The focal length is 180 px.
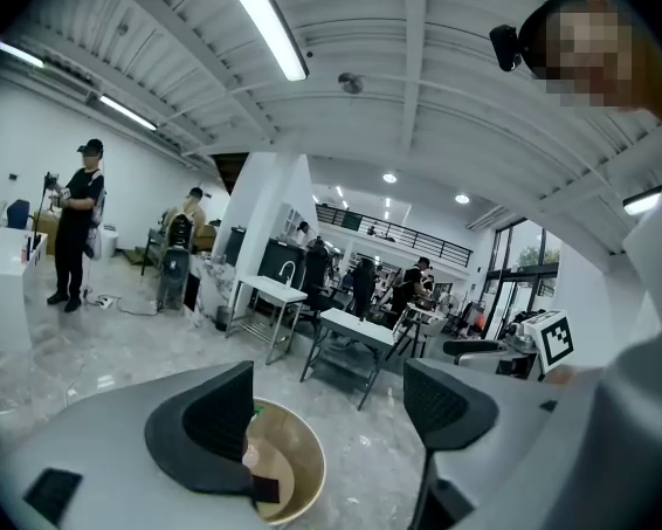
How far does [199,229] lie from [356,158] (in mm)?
2275

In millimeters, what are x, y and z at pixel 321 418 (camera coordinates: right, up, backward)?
(-86, -1295, -1195)

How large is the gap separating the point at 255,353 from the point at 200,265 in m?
1.255

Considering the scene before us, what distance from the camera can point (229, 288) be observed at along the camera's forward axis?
2.213 m

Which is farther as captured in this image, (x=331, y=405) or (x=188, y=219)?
(x=188, y=219)

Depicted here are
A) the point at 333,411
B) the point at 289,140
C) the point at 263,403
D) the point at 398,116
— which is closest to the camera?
the point at 263,403

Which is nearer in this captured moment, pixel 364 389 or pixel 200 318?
pixel 364 389

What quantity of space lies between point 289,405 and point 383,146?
9.592 feet

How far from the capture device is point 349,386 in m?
1.764

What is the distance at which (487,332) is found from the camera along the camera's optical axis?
4.382 m

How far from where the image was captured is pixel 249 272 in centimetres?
227.0

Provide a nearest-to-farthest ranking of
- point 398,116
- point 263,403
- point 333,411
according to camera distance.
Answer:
1. point 263,403
2. point 333,411
3. point 398,116

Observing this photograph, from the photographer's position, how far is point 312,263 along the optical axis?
2.530 metres

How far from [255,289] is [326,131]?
2.466 metres

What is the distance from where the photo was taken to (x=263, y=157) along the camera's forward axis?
2.775 m

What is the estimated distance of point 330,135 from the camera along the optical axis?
213.9cm

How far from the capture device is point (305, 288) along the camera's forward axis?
227.7cm

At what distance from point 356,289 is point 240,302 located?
5.206 feet

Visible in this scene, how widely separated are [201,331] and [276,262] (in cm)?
133.8

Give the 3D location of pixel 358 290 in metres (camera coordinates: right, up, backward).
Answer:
(0.338, -0.316, -2.139)

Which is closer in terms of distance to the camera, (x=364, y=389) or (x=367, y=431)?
(x=367, y=431)

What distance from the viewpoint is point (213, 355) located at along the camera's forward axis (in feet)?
4.894

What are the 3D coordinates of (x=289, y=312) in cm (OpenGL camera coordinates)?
(-61.0, -70.1, -249.1)
